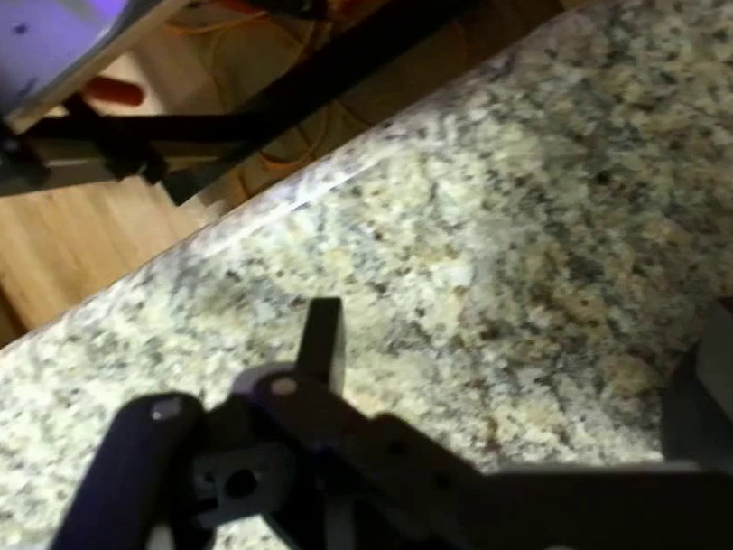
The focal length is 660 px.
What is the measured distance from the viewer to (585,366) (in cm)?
31.9

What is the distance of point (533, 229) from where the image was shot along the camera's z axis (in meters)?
0.311

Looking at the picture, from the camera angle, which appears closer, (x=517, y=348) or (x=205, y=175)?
(x=517, y=348)

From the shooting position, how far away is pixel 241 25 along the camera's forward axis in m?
1.303

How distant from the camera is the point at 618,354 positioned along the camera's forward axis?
0.313m

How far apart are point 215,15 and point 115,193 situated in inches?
17.03

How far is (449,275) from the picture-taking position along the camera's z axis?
32.7cm

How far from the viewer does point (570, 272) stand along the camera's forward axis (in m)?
0.311

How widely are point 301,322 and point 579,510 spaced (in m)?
0.273

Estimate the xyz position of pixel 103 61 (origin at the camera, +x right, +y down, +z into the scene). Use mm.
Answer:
(-164, -134, 421)

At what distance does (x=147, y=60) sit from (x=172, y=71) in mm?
59

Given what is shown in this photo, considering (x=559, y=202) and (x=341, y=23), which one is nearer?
(x=559, y=202)

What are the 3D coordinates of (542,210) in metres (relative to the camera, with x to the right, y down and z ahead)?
(0.084, -0.030, 0.308)

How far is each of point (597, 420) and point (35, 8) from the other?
1.278 ft

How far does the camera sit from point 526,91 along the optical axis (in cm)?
29.9

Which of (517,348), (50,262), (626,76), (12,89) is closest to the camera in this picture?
(626,76)

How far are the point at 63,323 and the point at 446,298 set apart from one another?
0.226 m

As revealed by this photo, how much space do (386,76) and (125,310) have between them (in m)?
0.965

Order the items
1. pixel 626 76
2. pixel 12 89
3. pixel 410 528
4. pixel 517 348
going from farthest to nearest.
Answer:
pixel 12 89 > pixel 517 348 > pixel 626 76 > pixel 410 528

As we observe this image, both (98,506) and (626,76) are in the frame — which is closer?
(98,506)

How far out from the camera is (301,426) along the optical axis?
4.18 inches

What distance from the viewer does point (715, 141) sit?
0.282 metres

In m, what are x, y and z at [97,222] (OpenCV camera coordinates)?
(-0.581, -0.115, 1.473)
